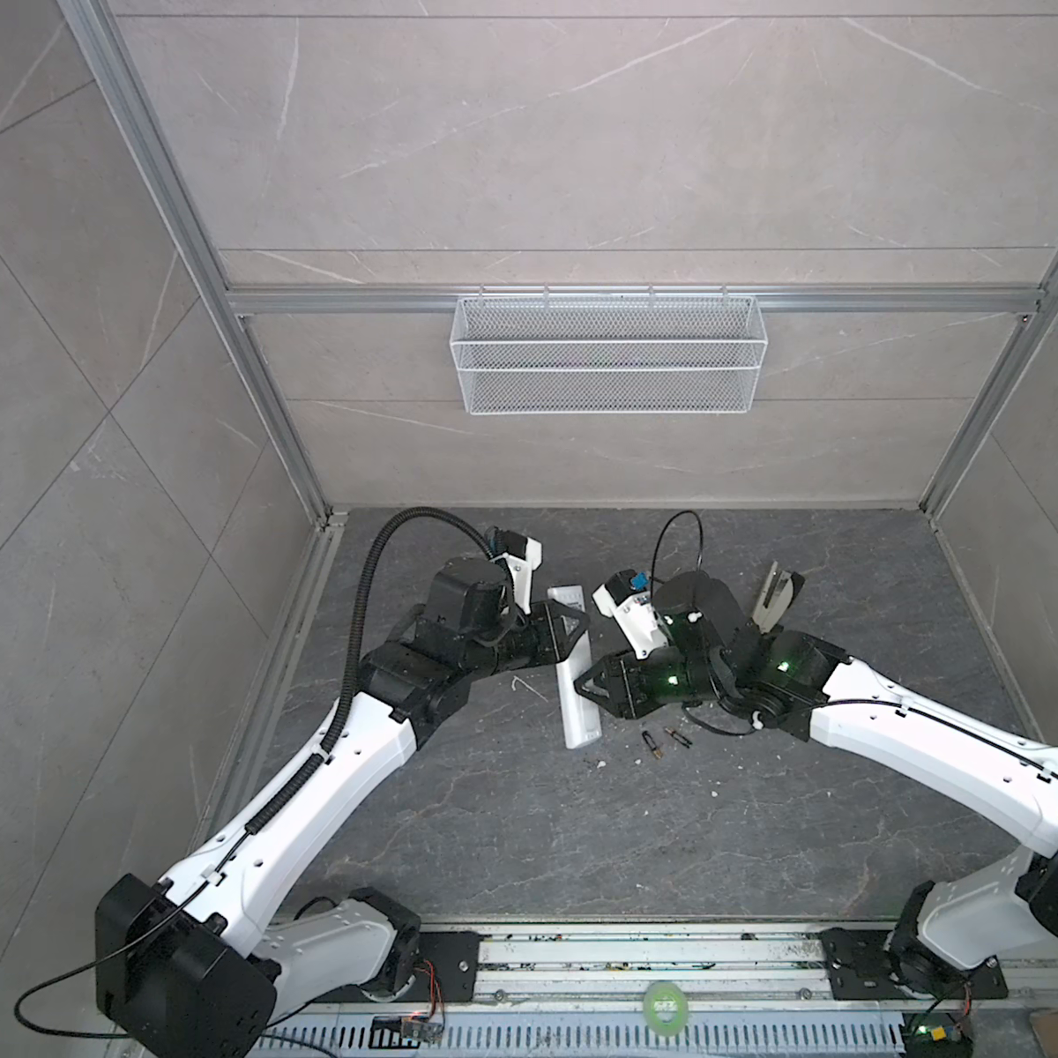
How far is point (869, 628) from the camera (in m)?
1.060
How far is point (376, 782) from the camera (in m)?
0.504
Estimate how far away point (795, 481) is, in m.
1.229
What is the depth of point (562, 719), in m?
0.725
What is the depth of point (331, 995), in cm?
73.0
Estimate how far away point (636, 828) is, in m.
0.854
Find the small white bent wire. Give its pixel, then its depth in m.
(516, 678), 0.999 m
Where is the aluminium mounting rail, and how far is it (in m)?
(573, 972), 0.760 m
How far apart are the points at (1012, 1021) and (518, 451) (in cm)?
104.1
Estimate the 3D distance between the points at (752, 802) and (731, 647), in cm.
41.1
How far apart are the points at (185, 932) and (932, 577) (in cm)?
113.6
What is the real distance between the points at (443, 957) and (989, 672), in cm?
88.9
